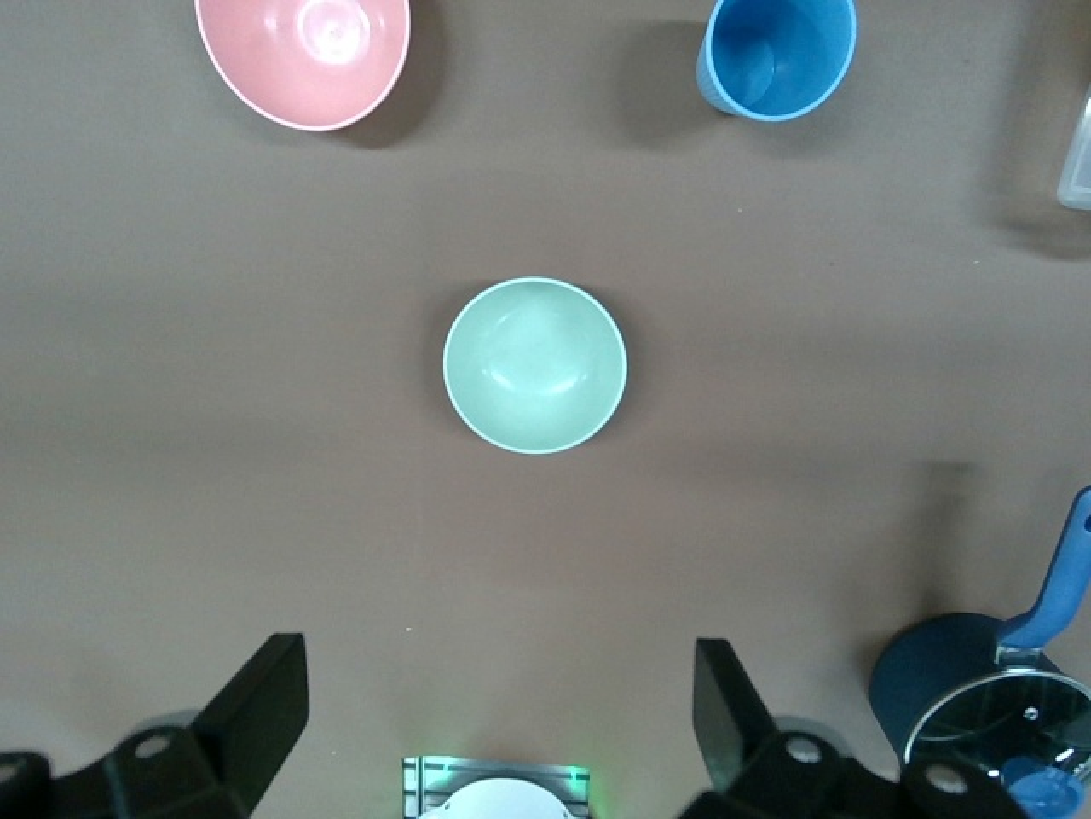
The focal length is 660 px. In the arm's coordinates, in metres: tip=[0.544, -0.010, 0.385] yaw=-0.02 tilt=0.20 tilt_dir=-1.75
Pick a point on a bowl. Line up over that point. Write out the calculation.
Bowl: pixel (536, 365)
Spot straight below the gripper: (545, 339)
Offset right in the picture ≈ -0.008 m
Offset up in the picture ≈ -0.022 m
Picture right, in the arm's axes = (cos(yaw), sin(yaw)) = (cos(-0.02), sin(-0.02)) = (1.000, -0.020)
Picture up, in the arm's axes = (-sin(yaw), cos(yaw)) = (0.020, 1.000)
Move = offset right × picture right + offset up × picture up = -0.008 × (1.000, -0.020) + (-0.022) × (0.020, 1.000) = (-0.008, -0.022) m
Goal = tip + move = (0.544, -0.010) + (-0.008, -0.022) = (0.536, -0.032) m
Length of the move = √((-0.008)² + (-0.022)²) = 0.023 m
Lined up to begin with (within 0.02 m)? 0.023 ≥ 0.02, so no
